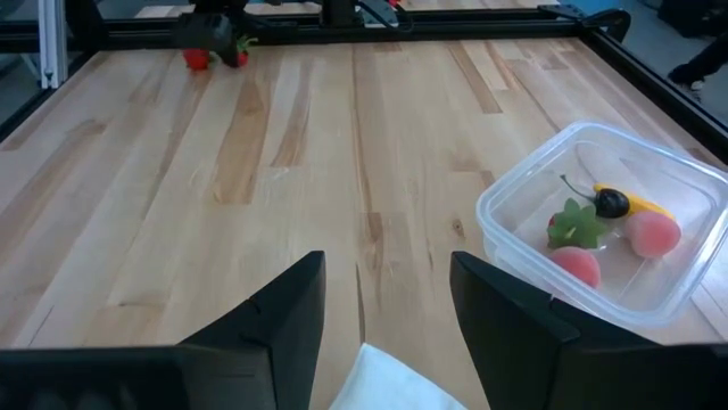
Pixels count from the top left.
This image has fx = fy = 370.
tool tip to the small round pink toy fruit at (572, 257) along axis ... 12.2 cm
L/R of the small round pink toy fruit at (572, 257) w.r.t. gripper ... right
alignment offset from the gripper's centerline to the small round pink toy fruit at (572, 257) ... 13.0 cm to the right; 6.6 cm down
